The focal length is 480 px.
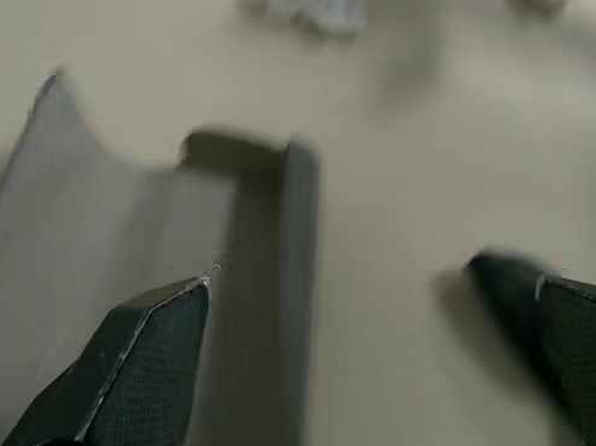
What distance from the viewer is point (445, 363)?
181 millimetres

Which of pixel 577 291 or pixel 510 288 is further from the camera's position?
pixel 510 288

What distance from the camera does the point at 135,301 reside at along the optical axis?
0.080 m

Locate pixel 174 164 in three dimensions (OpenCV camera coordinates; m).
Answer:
(-0.054, -0.025, 0.216)

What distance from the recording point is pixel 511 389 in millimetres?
178

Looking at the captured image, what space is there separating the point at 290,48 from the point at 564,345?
0.247m

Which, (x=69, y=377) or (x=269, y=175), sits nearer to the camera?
(x=69, y=377)

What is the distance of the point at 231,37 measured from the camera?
286mm

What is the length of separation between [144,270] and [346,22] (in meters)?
0.213

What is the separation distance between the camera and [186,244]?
0.610ft

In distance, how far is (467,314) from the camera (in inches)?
7.70

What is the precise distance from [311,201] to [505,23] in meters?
0.267

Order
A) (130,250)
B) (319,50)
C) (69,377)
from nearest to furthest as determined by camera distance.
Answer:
(69,377) < (130,250) < (319,50)

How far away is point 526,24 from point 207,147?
296 mm

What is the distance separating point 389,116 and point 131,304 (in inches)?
8.53

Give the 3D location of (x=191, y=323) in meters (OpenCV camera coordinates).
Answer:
(-0.020, 0.019, 0.090)

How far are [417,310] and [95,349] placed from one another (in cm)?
14.9

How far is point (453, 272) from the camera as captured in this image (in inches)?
8.16

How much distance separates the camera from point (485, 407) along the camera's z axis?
17.2 centimetres

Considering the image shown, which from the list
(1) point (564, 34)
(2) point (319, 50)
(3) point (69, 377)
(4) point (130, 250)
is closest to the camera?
(3) point (69, 377)

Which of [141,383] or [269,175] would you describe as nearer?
[141,383]

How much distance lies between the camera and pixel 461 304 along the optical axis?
198 millimetres

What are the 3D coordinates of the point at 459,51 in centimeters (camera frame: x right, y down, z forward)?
(10.9, -11.5, 32.2)
